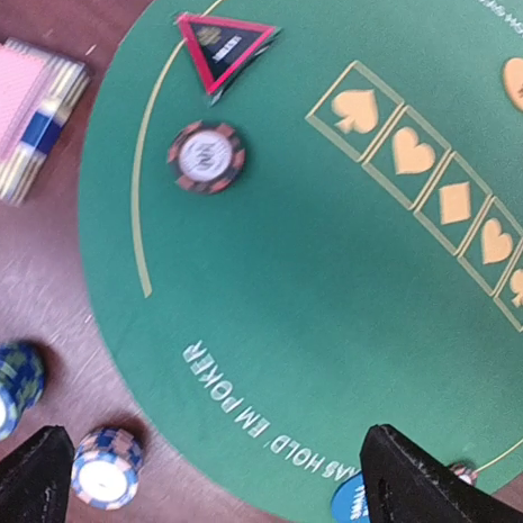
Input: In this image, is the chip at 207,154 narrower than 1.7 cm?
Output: no
